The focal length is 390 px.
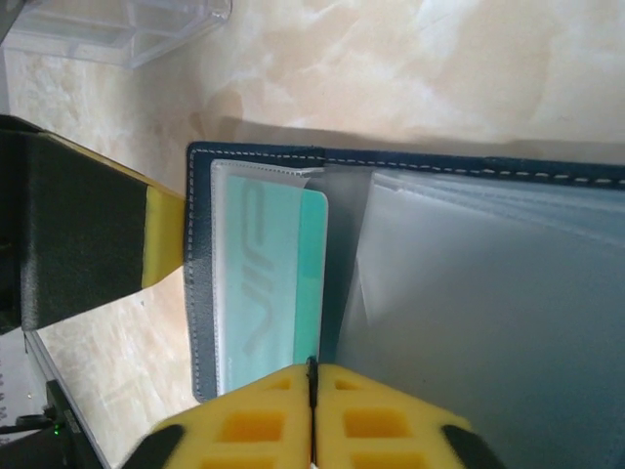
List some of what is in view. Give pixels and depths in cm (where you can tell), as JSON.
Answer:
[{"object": "clear plastic box", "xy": [127, 24]}, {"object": "teal credit card", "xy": [269, 277], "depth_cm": 11.4}]

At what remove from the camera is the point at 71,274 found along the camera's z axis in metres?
0.118

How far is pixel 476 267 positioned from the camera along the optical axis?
0.254ft

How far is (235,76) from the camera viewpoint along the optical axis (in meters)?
0.138

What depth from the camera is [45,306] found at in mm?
116

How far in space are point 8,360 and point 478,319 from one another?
0.770 metres

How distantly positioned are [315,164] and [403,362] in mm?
56

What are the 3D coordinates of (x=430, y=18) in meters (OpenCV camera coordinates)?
(0.026, -0.049, 0.084)

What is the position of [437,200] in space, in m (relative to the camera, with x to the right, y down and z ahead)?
(0.027, -0.008, 0.082)

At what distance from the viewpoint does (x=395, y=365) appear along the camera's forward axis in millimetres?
92

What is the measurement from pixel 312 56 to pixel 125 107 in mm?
150

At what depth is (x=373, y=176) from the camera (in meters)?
0.093

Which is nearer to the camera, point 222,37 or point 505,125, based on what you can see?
point 505,125

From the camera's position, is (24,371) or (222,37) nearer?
(222,37)

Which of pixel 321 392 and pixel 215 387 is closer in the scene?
pixel 321 392

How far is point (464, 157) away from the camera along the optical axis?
0.258ft

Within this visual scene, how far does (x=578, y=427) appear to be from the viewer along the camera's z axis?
0.068 m

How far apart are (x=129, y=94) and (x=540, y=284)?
8.53 inches
